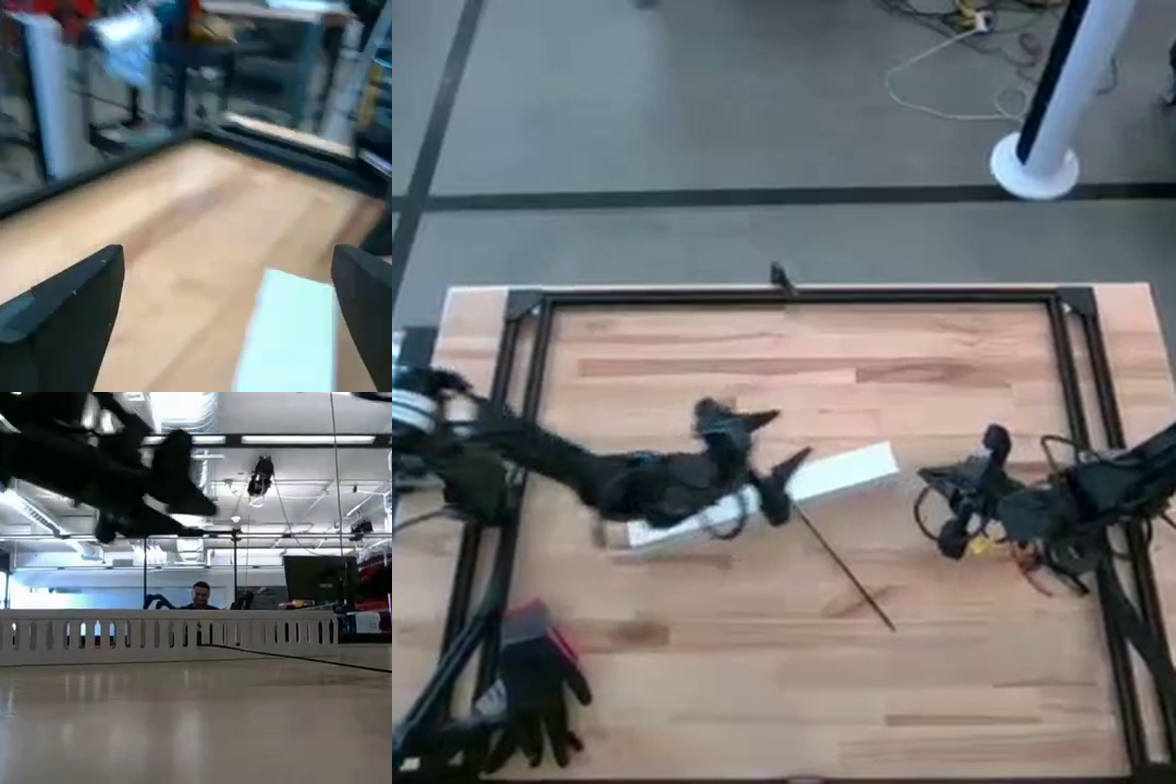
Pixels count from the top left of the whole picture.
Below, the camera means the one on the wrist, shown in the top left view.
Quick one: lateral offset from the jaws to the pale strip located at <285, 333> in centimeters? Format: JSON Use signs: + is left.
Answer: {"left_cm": -4.9}
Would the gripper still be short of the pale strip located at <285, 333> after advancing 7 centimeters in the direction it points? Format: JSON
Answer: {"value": true}
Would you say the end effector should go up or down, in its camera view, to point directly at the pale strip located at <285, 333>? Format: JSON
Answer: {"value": "down"}
